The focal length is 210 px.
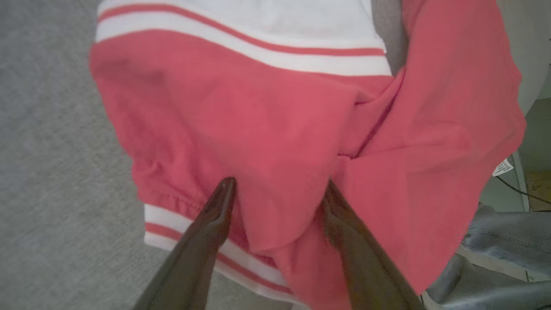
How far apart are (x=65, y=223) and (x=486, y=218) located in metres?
0.976

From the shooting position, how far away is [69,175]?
82 mm

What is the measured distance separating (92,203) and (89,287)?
1.50 inches

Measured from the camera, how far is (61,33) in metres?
0.078

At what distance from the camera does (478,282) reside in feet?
1.691

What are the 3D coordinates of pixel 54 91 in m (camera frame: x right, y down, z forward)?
(-0.087, -0.028, 0.078)

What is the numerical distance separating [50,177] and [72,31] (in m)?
0.060

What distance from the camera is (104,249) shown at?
85 millimetres

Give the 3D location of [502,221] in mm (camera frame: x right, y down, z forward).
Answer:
(698, 179, 607)

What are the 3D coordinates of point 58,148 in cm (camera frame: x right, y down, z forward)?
(-8.7, -0.6, 8.0)

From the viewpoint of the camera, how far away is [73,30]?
0.263ft

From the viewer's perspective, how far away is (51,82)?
7.8cm

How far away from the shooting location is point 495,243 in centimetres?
64.4

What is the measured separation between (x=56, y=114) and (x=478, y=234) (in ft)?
3.345

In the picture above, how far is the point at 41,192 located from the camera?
0.079m

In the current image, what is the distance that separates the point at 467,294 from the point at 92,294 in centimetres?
78.8

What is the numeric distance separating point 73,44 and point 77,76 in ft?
0.044

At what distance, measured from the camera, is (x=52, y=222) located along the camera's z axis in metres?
0.081
